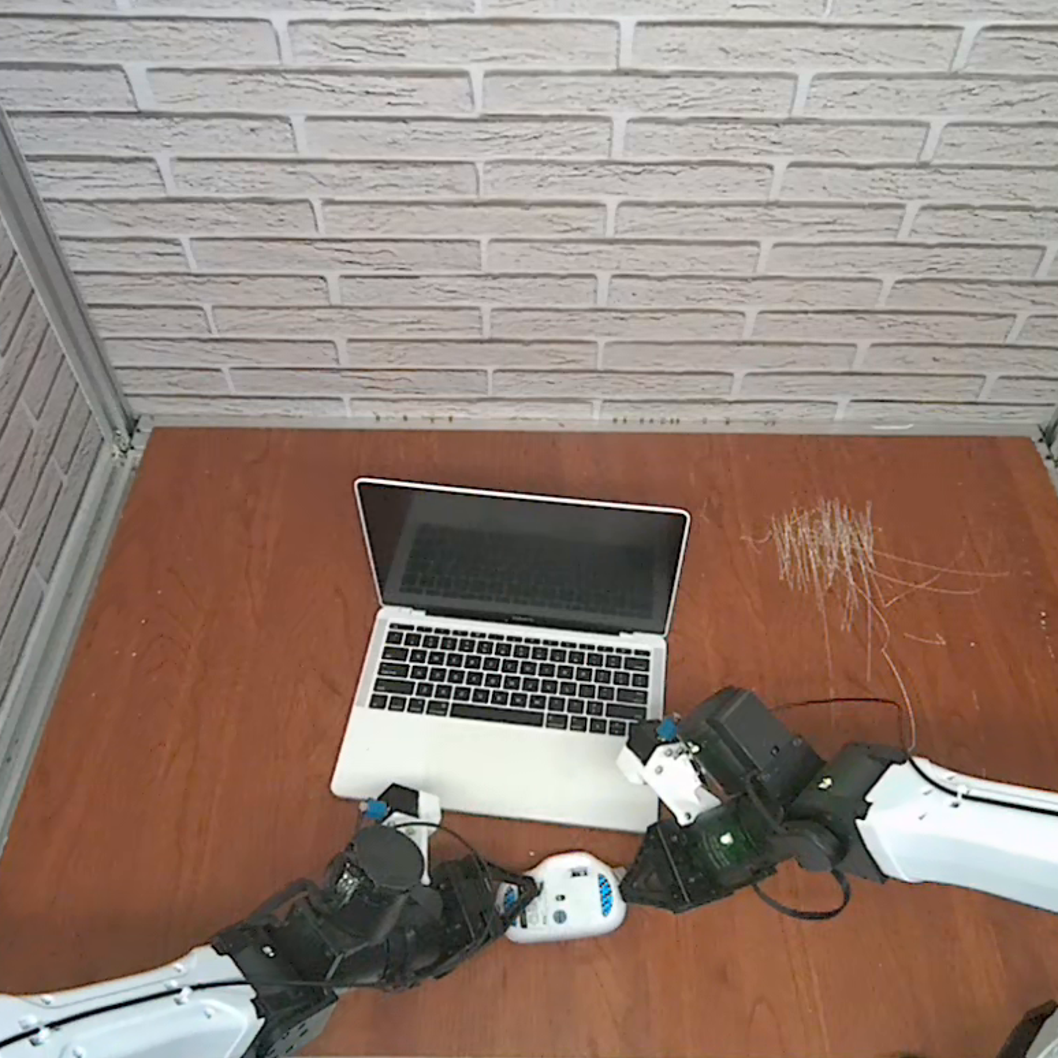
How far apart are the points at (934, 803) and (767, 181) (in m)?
0.671
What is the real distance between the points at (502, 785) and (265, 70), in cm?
70.7
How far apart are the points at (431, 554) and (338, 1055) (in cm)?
49.4
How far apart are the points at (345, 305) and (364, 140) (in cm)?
21.0
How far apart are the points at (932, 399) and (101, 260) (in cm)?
99.6
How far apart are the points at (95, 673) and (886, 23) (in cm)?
98.6
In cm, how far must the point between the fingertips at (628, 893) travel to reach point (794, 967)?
15.4
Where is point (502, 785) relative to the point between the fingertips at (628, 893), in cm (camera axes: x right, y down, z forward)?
-11.0, -6.3, 10.4
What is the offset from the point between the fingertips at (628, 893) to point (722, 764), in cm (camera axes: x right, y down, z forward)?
5.7, -13.9, -12.5
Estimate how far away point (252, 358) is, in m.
1.194
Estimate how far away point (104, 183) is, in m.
1.021
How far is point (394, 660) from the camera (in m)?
1.008
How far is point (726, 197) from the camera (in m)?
1.028
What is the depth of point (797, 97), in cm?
94.7
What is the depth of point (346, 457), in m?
1.208
